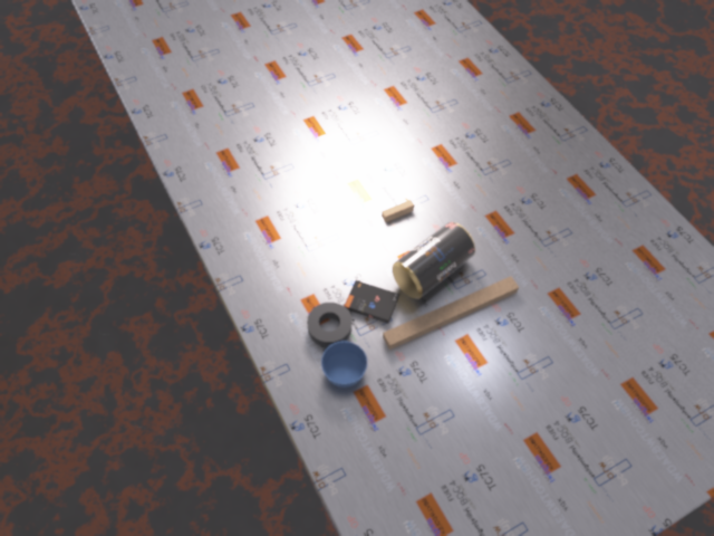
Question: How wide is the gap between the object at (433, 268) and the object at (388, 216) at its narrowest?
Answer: ~0.073m

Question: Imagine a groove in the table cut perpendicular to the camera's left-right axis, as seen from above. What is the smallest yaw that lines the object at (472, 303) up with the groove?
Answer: ~63 degrees

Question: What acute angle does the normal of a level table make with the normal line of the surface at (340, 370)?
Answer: ~0 degrees

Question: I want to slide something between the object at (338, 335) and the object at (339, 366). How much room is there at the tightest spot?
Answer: ~0.007m

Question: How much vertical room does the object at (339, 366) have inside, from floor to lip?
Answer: ~0.021m

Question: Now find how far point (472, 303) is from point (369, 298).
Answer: ~0.154m

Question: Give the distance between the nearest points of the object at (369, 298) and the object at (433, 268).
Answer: ~0.009m

